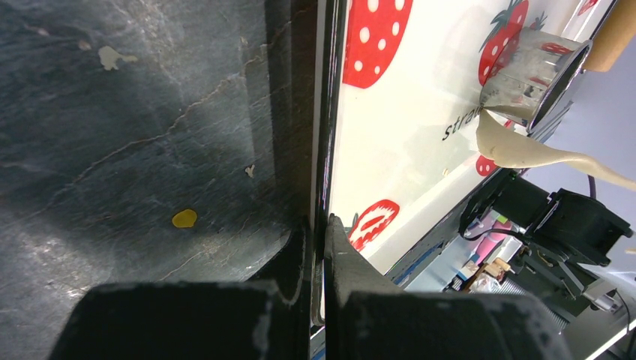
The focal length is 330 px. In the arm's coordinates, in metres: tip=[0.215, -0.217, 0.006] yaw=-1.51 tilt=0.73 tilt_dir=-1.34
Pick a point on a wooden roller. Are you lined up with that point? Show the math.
Wooden roller: pixel (616, 31)
Going straight down, the gripper lands at: (313, 216)
Gap right in the image ≈ 0.372 m
Gap up in the image ≈ 0.004 m
Image right, in the arm's axes = (cos(yaw), sin(yaw)) = (cos(-1.51), sin(-1.51)) = (0.061, -0.998)
Image up, in the arm's axes = (-sin(yaw), cos(yaw)) = (0.998, 0.061)
Move = gap right * image right + gap up * image up = 0.372 * (0.061, -0.998) + 0.004 * (0.998, 0.061) = (0.027, -0.371) m
Goal = tip + move = (0.215, -0.217) + (0.027, -0.371) = (0.242, -0.588) m
Length of the move = sqrt(0.027^2 + (-0.371)^2) = 0.372 m
Lined up (within 0.02 m)? 0.372 >= 0.02, so no
